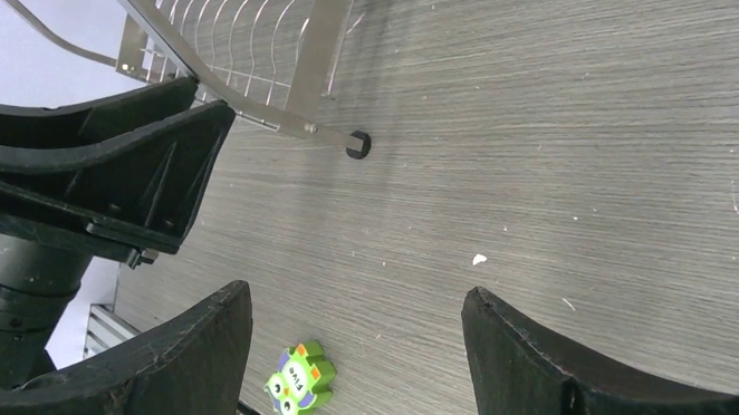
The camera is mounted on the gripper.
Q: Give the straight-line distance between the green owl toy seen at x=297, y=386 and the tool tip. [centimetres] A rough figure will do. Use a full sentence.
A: Distance from the claw tips to the green owl toy seen at x=297, y=386 is estimated at 28 cm.
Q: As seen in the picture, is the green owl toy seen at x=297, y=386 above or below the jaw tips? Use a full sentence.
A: The green owl toy seen at x=297, y=386 appears below the jaw tips in the picture.
